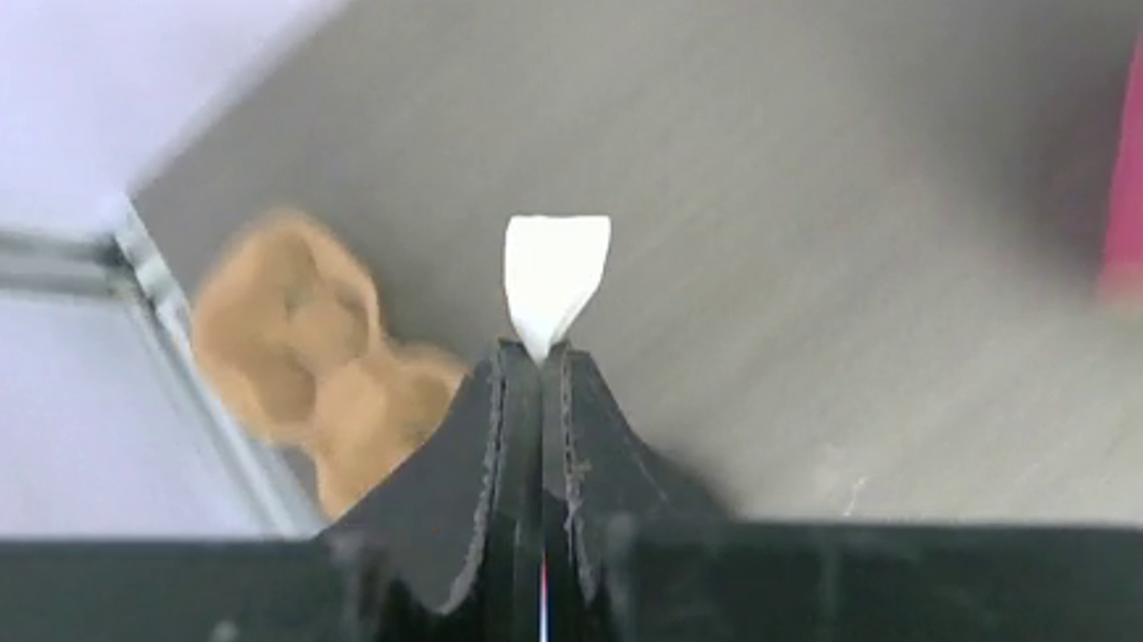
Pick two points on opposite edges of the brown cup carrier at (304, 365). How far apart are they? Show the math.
Physical span ≈ 9.2 cm
Opposite edges: (246, 425), (376, 294)
Apparent span = √((376 − 246)² + (425 − 294)²) = 185 px
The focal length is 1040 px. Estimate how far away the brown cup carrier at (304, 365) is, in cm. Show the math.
Depth = focal length × physical span ÷ apparent span = 1040 × 9.2 ÷ 185 = 51.7 cm
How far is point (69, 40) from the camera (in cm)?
50.8
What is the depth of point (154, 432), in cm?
57.3
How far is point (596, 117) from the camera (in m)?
0.524
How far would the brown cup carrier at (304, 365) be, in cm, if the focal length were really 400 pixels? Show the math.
Depth = focal length × physical span ÷ apparent span = 400 × 9.2 ÷ 185 = 19.9 cm
